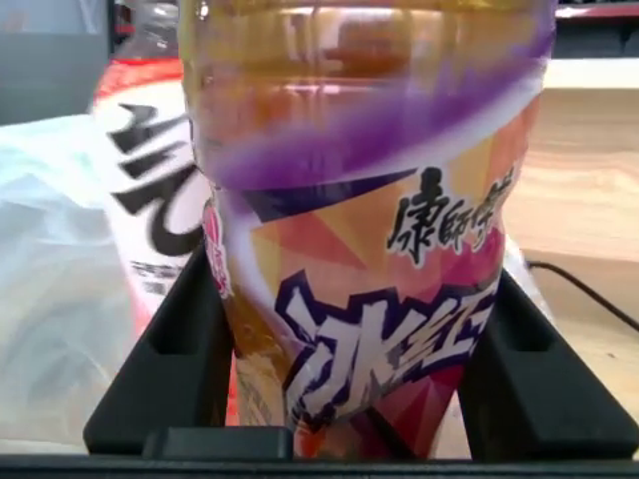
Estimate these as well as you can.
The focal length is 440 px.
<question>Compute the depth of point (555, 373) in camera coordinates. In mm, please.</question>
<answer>Estimated at 77 mm.</answer>
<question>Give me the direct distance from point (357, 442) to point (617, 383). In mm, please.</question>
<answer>I get 247 mm.</answer>
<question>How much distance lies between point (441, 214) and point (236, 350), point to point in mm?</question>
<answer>It comes to 53 mm.</answer>
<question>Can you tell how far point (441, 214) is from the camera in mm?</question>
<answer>Estimated at 66 mm.</answer>
